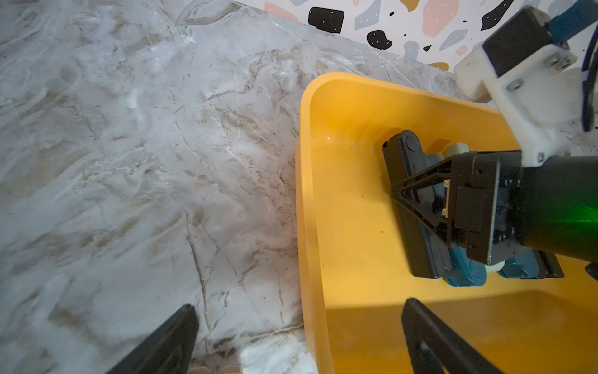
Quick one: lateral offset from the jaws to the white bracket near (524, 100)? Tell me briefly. Something like 13.5 centimetres to the right.
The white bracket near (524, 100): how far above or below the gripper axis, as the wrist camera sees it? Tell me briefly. Approximately 7.9 centimetres up.
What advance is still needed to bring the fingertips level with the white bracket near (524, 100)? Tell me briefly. Estimated 7.1 centimetres.
